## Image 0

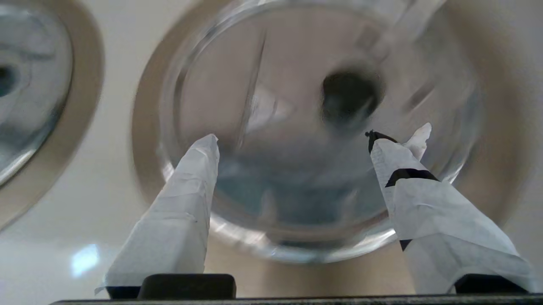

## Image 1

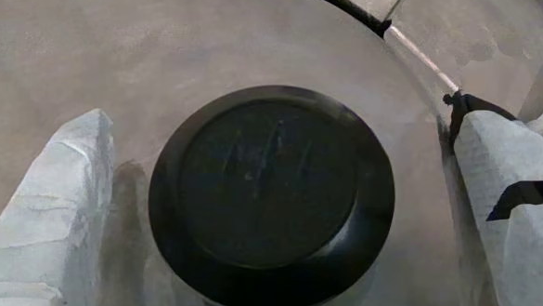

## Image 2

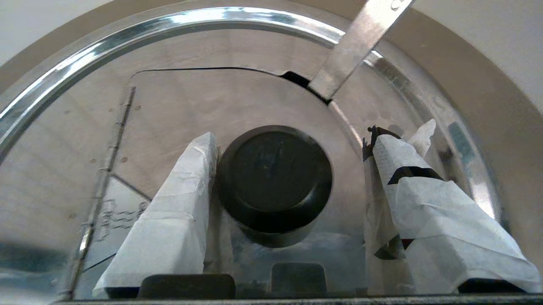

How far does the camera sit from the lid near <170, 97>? It's 157 mm away.
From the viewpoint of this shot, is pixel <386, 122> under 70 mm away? No
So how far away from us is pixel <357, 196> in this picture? It's 120 mm away.
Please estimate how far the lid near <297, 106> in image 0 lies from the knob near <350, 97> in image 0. It comes to 44 mm.
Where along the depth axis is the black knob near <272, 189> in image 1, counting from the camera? 105 mm from the camera.
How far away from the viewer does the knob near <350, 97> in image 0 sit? About 225 mm from the camera.
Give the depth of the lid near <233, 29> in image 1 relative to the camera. Looks like 156 mm.
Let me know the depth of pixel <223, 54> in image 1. Somewhere near 153 mm.
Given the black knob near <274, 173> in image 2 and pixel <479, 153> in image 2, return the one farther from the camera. It would be pixel <479, 153> in image 2.
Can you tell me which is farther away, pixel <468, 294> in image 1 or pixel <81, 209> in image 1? Pixel <468, 294> in image 1 is further.
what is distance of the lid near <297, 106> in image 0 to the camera Estimated at 229 mm.
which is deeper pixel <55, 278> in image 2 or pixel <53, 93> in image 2 I think pixel <53, 93> in image 2.
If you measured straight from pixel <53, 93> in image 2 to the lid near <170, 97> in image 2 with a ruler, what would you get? 68 mm or so.
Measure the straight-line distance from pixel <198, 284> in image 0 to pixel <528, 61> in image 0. My estimate is 280 mm.
